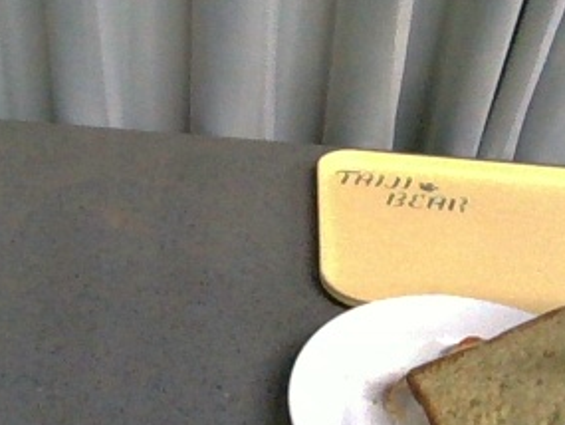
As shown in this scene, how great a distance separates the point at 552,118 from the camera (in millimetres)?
746

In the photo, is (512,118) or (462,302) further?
(512,118)

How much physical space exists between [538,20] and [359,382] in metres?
0.382

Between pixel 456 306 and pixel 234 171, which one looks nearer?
pixel 456 306

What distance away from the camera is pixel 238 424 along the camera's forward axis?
427 millimetres

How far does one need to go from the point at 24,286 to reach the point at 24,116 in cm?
29.2

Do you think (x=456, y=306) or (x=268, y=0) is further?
(x=268, y=0)

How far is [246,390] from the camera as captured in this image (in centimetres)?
45.3

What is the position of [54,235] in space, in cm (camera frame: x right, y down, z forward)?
(-17.2, 1.7, 58.1)

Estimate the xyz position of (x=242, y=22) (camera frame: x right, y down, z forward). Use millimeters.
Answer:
(-36, -164, 700)

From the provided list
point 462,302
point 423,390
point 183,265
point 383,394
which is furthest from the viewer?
point 183,265

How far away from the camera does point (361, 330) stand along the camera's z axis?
474 millimetres

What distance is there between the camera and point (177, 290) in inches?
21.00

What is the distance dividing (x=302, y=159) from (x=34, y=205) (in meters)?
0.247

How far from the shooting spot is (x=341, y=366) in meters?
0.453

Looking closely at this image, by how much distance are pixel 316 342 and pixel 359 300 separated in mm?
83

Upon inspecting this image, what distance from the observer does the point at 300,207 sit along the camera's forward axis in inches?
25.76

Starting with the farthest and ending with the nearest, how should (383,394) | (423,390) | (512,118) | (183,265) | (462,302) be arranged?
(512,118)
(183,265)
(462,302)
(383,394)
(423,390)

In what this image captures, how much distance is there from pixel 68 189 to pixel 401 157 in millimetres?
303

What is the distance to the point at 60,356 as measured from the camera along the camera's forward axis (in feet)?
1.513

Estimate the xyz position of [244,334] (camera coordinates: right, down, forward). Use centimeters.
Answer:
(-2.4, 7.7, 49.8)

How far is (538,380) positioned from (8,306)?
12.49 inches

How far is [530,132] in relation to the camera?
761mm
